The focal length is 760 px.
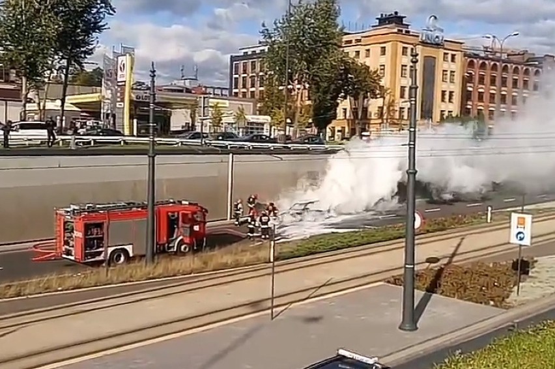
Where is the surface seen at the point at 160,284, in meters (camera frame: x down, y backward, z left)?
(3.11, -23.75, 3.65)

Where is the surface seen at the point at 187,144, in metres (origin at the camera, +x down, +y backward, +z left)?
(-2.84, -54.50, 6.46)

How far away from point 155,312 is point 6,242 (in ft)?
60.3

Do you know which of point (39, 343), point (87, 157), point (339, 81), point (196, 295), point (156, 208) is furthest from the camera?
point (339, 81)

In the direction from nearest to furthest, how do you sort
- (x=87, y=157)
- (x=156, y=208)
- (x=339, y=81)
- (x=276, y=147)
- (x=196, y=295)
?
1. (x=196, y=295)
2. (x=156, y=208)
3. (x=87, y=157)
4. (x=276, y=147)
5. (x=339, y=81)

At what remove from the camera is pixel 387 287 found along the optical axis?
23312 mm

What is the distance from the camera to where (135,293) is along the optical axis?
71.1 feet

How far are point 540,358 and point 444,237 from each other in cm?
2240

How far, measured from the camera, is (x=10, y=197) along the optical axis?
35.9 meters

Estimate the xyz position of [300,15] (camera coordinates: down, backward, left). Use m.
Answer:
(-15.26, -68.88, -2.09)

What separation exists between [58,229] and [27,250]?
5.52 m

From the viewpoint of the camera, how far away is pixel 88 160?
39.5m

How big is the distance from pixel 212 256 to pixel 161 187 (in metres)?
13.9

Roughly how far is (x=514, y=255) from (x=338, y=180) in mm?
17152

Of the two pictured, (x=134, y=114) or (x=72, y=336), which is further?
(x=134, y=114)

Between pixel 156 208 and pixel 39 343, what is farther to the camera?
pixel 156 208

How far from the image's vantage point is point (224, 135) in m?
73.8

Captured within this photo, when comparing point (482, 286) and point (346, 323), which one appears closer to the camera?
point (346, 323)

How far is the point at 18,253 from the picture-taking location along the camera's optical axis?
109ft

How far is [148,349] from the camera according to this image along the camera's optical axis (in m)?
16.2

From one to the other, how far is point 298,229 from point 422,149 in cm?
1771

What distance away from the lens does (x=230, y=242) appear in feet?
119

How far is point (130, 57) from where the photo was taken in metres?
54.0
